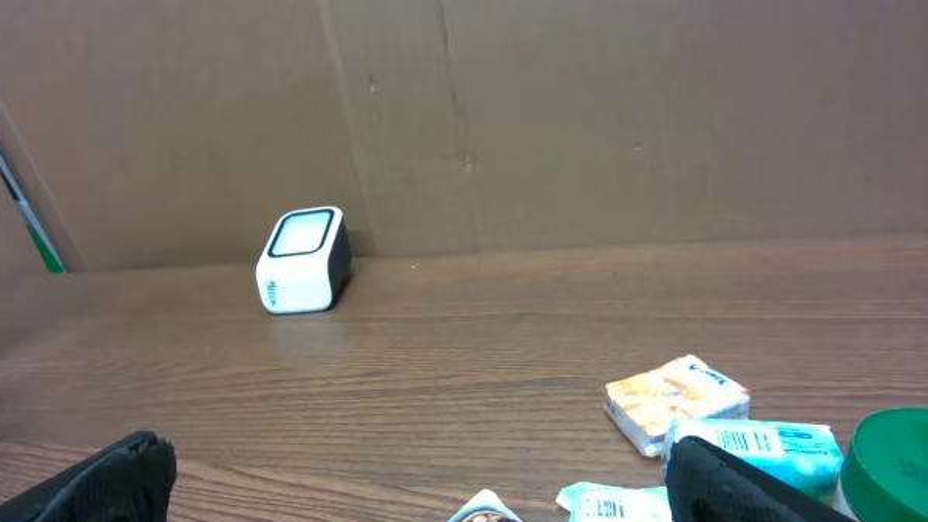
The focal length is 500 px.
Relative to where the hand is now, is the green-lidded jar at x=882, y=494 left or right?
right
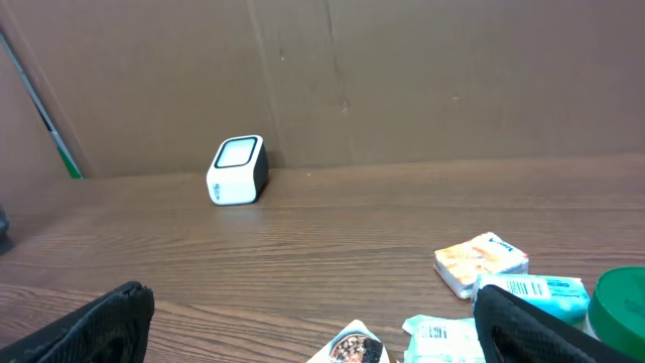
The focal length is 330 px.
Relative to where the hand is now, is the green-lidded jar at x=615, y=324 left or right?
right
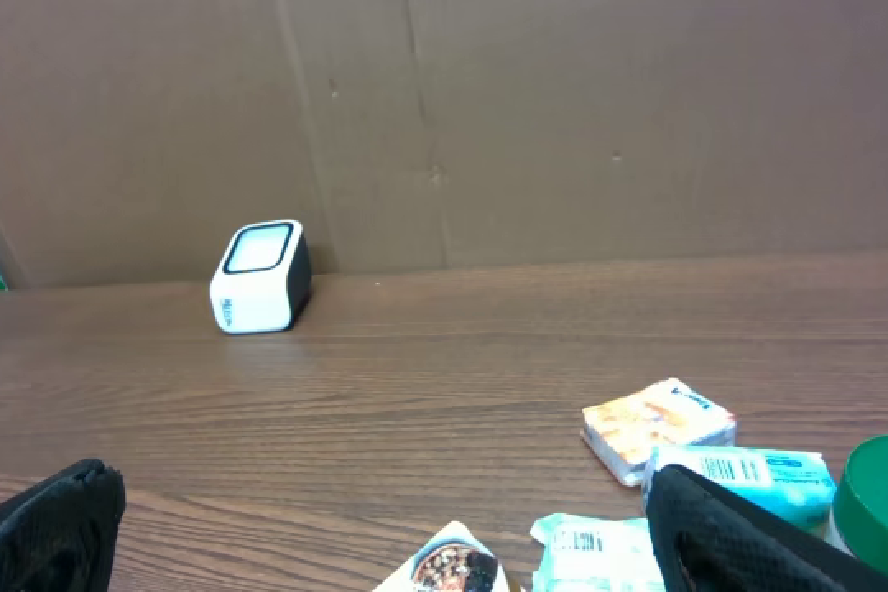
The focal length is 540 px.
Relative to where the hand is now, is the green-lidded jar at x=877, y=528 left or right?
right
